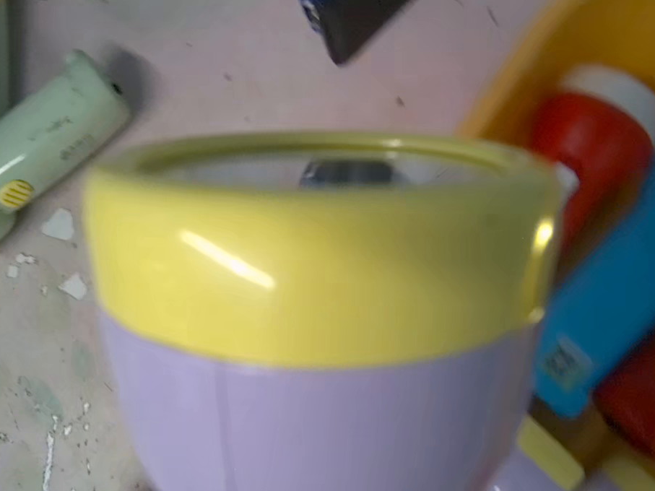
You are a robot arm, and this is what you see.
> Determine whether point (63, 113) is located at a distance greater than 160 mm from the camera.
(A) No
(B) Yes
B
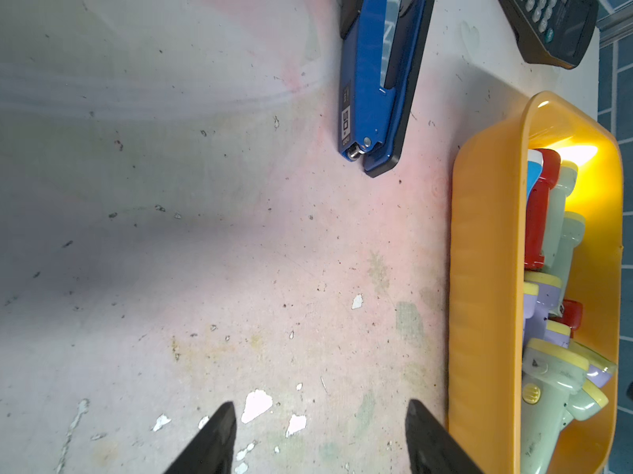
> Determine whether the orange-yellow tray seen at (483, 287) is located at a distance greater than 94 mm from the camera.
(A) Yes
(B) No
A
